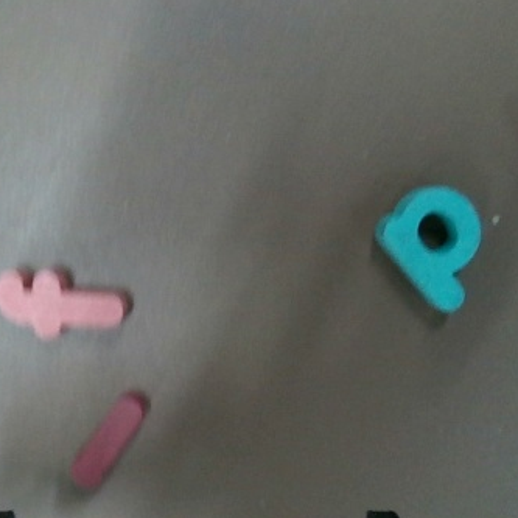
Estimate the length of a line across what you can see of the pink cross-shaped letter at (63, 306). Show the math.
Real size ~ 1.6 cm
Endpoints: (63, 273), (63, 332)
Size in pixels = 332 - 273 = 59 px
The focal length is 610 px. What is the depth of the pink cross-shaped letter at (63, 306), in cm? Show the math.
Distance from the camera = focal length * real size / size in pixels = 610 * 1.6 / 59 = 16.5 cm
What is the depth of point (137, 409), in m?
0.16
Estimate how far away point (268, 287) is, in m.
0.17
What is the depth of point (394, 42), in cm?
16.2
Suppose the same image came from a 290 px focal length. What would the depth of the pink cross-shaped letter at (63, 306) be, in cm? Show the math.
Distance from the camera = focal length * real size / size in pixels = 290 * 1.6 / 59 = 7.9 cm
